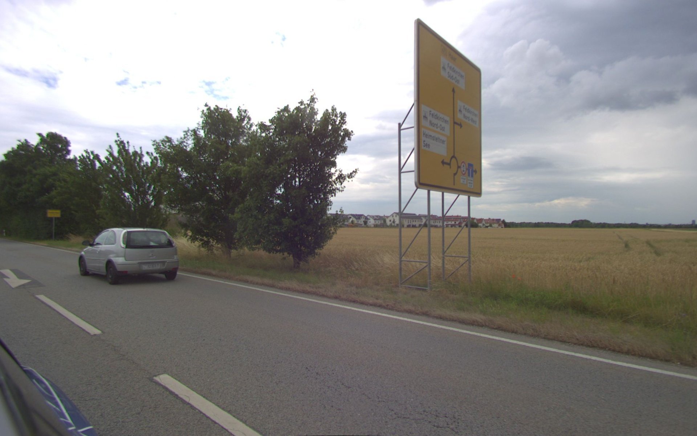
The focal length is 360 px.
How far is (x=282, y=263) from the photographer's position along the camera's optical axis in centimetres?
1474

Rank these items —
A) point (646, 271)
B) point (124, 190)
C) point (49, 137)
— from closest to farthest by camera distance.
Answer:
point (646, 271) → point (124, 190) → point (49, 137)

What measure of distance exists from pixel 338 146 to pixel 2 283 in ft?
31.8

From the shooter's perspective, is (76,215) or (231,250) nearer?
(231,250)

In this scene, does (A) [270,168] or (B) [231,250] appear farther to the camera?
(B) [231,250]

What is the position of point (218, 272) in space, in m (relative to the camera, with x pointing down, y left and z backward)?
(1.69, 3.86, -11.23)

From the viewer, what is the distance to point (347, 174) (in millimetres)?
12904

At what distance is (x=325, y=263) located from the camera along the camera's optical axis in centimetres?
1572

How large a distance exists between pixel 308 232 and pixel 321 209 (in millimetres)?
825

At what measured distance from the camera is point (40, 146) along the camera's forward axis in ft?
129

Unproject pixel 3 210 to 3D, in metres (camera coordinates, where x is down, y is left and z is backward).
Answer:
(-0.83, 44.63, -47.55)

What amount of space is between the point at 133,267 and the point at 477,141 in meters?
9.04

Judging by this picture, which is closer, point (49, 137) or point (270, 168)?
point (270, 168)

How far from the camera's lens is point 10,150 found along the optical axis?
38.2m

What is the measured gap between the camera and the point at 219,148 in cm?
1408

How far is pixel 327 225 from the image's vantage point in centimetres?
1149

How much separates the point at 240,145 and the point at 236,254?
5142 millimetres

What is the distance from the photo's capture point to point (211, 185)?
14.2 metres

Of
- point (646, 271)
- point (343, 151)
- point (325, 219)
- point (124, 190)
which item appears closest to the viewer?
point (646, 271)

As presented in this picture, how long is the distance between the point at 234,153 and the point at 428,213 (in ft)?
34.3

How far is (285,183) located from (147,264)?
17.6 feet

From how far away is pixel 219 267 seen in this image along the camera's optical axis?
11604 millimetres

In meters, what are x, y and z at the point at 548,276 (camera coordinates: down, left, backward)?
(1.56, -5.51, -9.73)
